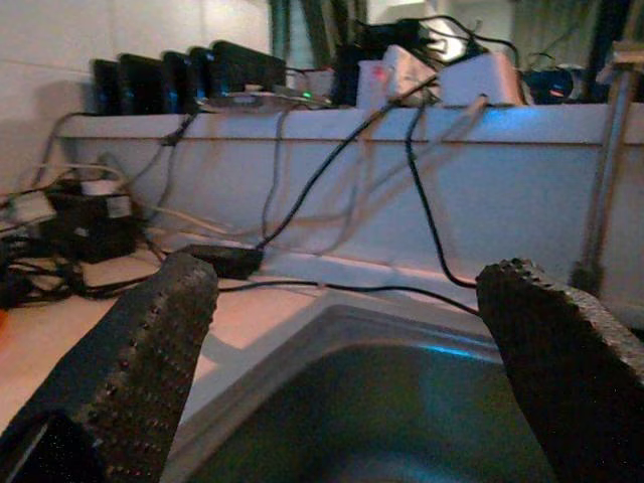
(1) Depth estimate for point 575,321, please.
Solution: roughly 0.070m
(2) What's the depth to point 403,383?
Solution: roughly 0.412m
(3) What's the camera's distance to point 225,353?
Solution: roughly 0.393m
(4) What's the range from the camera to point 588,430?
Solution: roughly 0.067m
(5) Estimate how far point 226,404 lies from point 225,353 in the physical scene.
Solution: roughly 0.079m
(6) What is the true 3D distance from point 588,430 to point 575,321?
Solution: roughly 0.018m
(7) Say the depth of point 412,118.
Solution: roughly 0.434m
